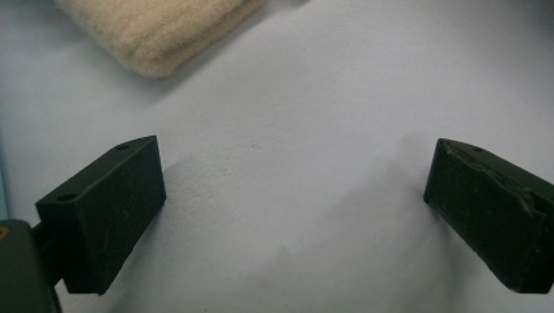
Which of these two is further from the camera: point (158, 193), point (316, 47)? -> point (316, 47)
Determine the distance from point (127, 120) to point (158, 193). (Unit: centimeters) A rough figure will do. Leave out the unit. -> 4
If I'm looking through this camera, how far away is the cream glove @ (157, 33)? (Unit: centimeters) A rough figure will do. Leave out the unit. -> 10
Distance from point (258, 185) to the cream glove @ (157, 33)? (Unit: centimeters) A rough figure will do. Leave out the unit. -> 7
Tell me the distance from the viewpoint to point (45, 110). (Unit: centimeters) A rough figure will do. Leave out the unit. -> 11
